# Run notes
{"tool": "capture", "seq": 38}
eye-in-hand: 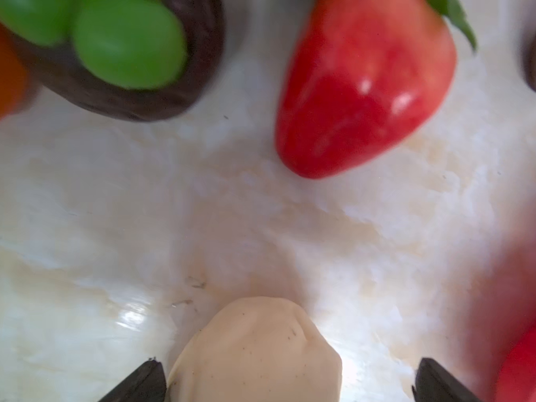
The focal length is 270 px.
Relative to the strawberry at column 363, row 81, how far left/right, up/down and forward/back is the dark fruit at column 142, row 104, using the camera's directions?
Left by 2.7 inches, down by 0.4 inches, back by 0.2 inches.
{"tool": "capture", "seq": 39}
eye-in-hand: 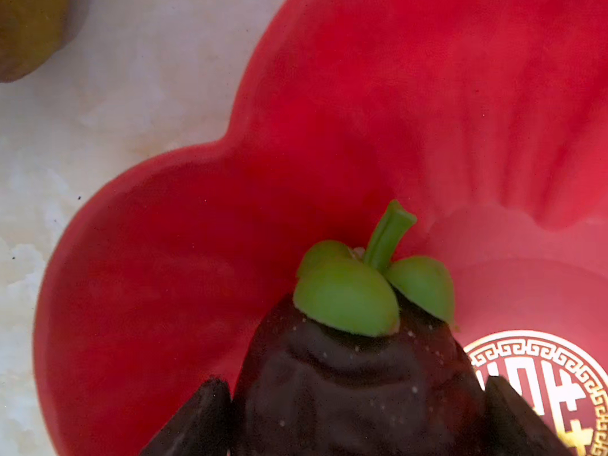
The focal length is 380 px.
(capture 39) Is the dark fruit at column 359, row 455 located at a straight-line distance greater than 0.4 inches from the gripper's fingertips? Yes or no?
Yes.
